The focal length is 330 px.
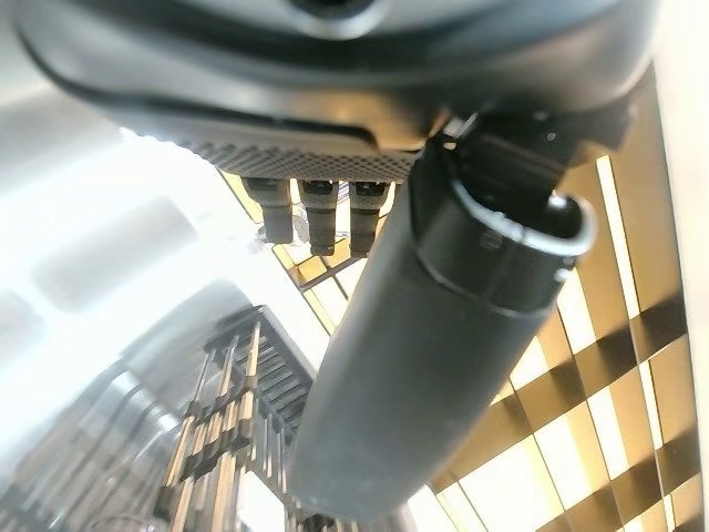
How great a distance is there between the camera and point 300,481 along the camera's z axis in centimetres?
10.3

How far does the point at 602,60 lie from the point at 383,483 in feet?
0.32

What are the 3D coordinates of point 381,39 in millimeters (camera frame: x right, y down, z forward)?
(2, -31, 43)

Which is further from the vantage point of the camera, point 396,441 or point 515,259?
point 396,441

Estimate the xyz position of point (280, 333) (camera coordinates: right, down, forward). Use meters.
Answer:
(-0.124, 0.074, 0.474)

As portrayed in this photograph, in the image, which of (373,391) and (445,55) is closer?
(445,55)

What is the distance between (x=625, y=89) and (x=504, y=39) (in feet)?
0.07

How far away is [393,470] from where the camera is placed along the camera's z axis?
8.5 centimetres

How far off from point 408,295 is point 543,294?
0.074 feet

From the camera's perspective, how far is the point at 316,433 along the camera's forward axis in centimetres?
9.3

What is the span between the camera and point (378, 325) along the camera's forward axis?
0.07 meters

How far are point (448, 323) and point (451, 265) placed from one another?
11 millimetres

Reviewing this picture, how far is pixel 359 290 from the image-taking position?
7.2 centimetres

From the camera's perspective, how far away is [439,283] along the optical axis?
2.29 inches

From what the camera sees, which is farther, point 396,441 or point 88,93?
point 396,441

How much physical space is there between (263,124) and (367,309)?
0.127 feet

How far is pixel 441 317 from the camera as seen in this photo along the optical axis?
0.06 meters

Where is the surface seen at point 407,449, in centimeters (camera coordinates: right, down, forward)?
(0.9, 4.0, 8.0)

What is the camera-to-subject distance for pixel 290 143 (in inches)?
2.58

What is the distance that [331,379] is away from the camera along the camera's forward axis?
8.3 centimetres

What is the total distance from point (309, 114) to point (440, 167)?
0.02 metres
